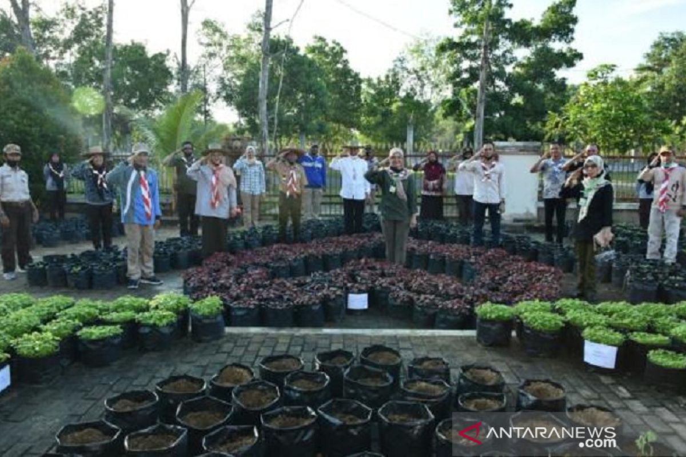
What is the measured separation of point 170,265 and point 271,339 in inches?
182

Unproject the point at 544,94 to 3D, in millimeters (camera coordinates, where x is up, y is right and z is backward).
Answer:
(6018, 9046, -24750)

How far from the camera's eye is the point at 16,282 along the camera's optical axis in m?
9.12

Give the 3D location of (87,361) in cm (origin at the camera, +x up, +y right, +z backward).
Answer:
(-134, -256, -553)

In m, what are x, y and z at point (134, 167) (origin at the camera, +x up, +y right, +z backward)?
(0.93, -3.17, -8.38)

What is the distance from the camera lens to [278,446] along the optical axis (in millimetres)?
3746

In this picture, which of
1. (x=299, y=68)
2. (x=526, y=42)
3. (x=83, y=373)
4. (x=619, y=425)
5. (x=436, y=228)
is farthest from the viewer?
(x=299, y=68)

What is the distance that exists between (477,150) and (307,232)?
9.82 metres

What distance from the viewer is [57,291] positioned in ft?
28.5

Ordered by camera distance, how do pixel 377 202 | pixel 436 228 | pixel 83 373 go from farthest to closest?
pixel 377 202 → pixel 436 228 → pixel 83 373

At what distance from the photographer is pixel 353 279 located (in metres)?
8.23

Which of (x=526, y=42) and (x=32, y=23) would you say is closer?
(x=526, y=42)

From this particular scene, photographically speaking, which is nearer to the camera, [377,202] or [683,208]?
[683,208]

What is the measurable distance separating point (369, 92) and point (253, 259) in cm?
3147

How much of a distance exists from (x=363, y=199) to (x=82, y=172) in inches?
220

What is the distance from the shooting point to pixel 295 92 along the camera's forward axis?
31078 millimetres

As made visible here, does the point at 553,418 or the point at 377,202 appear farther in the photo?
the point at 377,202

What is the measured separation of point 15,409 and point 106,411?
1.12 metres

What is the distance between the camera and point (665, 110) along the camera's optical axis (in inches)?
1430

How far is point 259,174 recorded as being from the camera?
13.4m

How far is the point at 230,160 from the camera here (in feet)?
52.3

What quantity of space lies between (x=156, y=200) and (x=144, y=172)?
1.64 ft

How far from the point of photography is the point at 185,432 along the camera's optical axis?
372 cm
